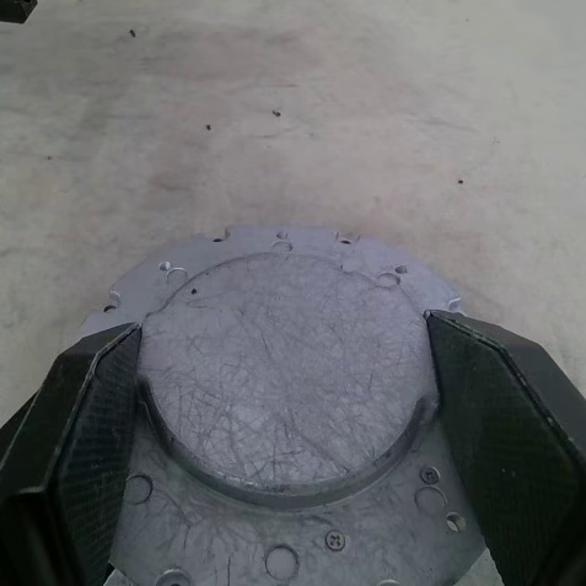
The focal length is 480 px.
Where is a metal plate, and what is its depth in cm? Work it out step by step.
Position in the image: (291, 463)
Edge pixels: (137, 426), (437, 397)
Size in pixels = sqrt((437 - 137)**2 + (426 - 397)**2) = 301 px
Physical size ~ 5.7 cm
Depth = focal length * physical size / size in pixels = 480 * 5.7 / 301 = 9.1 cm
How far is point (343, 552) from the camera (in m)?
0.076
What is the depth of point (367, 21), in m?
0.219
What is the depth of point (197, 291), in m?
0.109
